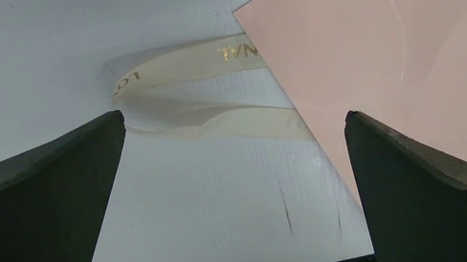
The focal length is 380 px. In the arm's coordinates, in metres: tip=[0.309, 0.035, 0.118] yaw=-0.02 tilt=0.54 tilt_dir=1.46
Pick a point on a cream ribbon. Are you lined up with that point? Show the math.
Cream ribbon: at (189, 56)
Where the gripper would land: (226, 48)
Gap right in the picture ≈ -0.025 m
Gap up in the picture ≈ -0.005 m
Picture right, in the arm's axes = (cos(yaw), sin(yaw)) = (cos(-0.02), sin(-0.02)) = (1.000, -0.020)
Picture up, in the arm's axes = (-sin(yaw), cos(yaw)) = (0.020, 1.000)
Move = gap right · picture right + gap up · picture up = -0.025 · (1.000, -0.020) + (-0.005) · (0.020, 1.000) = (-0.025, -0.005) m
Target = tip + move = (0.309, 0.035) + (-0.025, -0.005) = (0.284, 0.030) m
Length of the move = √((-0.025)² + (-0.005)²) = 0.025 m
Lined up (within 0.02 m)? 0.025 ≥ 0.02, so no
